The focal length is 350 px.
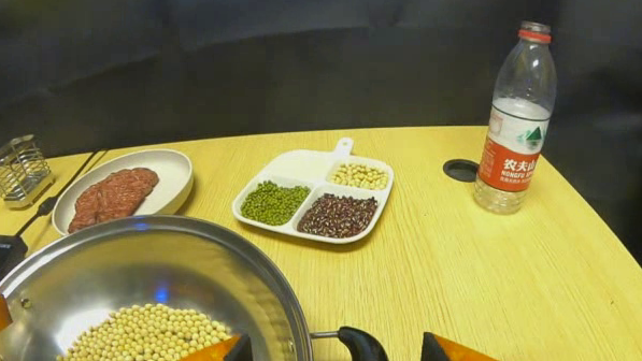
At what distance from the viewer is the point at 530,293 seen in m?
0.247

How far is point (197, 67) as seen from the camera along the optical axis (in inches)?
21.23

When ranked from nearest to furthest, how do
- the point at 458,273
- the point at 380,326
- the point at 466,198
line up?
the point at 380,326 → the point at 458,273 → the point at 466,198

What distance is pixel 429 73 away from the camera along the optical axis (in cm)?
53.0

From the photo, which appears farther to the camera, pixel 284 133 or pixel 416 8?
pixel 284 133

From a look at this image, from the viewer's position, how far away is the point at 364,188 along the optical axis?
0.395 m

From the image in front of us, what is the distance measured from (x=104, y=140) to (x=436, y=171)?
633 mm

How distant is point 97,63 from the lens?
523 mm

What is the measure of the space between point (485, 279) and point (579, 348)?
114 mm

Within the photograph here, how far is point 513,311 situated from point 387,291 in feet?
0.365

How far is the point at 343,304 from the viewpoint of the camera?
26.8 cm

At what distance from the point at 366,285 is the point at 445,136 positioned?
351mm

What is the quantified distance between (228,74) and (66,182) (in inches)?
14.14

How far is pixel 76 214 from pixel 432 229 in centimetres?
44.6

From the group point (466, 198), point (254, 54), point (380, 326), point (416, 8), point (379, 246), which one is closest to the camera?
point (380, 326)

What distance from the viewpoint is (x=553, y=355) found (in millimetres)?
189

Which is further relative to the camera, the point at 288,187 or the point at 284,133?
the point at 284,133

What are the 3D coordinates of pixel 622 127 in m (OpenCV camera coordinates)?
(0.624, -0.140, 0.513)

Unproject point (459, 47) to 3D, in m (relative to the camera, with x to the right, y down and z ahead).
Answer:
(0.225, -0.252, 0.501)

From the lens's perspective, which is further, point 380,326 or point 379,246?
point 379,246

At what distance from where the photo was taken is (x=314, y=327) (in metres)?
0.250

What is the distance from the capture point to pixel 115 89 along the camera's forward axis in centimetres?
55.6

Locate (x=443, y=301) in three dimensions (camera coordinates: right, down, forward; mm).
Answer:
(101, 113, 257)
